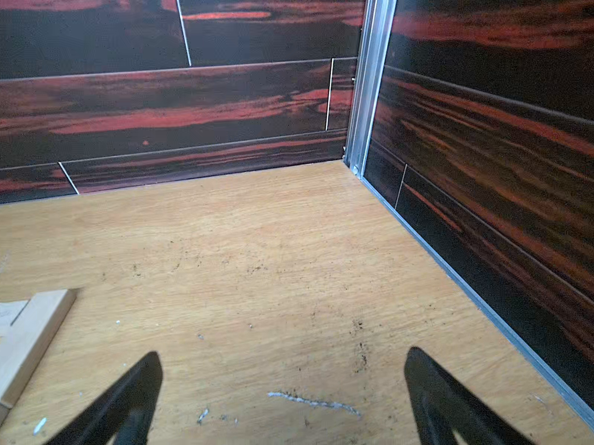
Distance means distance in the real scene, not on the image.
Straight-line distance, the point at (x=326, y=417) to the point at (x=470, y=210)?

27.2 centimetres

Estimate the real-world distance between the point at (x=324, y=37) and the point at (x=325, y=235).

30.7 centimetres

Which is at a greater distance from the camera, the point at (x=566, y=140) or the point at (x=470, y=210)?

The point at (x=470, y=210)

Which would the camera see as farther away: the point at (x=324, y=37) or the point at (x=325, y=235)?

The point at (x=324, y=37)

